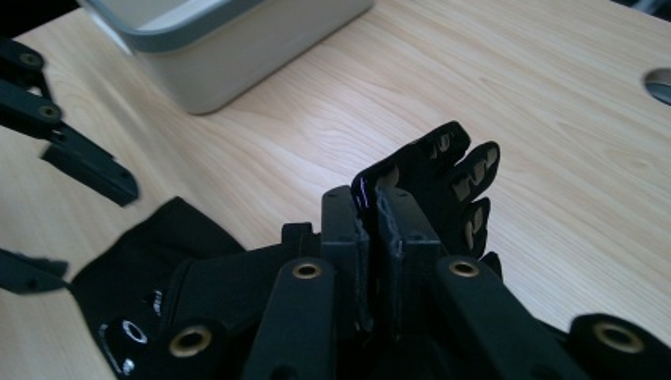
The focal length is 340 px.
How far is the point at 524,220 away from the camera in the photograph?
24.0 centimetres

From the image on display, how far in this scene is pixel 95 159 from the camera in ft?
0.502

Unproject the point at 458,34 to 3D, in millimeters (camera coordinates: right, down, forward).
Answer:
(126, -159, 346)

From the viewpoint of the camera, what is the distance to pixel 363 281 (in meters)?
0.084

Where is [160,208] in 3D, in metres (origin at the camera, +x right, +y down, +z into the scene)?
(-0.127, 0.013, 0.250)

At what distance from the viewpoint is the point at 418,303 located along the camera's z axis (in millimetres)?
79

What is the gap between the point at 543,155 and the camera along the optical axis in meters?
0.267

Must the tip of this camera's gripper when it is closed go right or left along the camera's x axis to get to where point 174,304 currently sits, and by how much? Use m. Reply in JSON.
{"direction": "left", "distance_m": 0.051}

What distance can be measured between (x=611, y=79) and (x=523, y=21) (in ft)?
0.340

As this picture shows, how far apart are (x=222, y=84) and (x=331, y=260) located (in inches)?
10.05

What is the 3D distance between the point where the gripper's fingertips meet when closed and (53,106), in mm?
139

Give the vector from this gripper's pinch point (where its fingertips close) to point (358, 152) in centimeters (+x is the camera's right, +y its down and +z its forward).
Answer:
(1.1, -3.9, 16.6)

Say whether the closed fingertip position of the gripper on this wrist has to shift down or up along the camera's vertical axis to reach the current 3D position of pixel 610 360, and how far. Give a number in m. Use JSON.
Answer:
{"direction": "down", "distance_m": 0.017}

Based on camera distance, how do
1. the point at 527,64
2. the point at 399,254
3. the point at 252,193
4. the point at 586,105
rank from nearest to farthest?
the point at 399,254 → the point at 252,193 → the point at 586,105 → the point at 527,64

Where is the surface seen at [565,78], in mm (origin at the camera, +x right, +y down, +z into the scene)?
(210, -102, 308)

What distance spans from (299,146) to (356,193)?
0.184 m

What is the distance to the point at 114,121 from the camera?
0.314m

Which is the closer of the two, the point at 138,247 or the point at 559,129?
the point at 138,247

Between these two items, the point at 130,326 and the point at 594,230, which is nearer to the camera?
the point at 130,326

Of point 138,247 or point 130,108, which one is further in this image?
point 130,108

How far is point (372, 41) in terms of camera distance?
34.7cm

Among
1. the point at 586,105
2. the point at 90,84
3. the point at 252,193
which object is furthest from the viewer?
the point at 90,84

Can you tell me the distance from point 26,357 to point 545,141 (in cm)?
39.3

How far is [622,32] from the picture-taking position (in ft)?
1.097

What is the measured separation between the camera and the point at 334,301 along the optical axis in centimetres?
6.4

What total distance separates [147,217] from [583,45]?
0.414 metres

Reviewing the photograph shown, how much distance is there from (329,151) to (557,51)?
244 mm
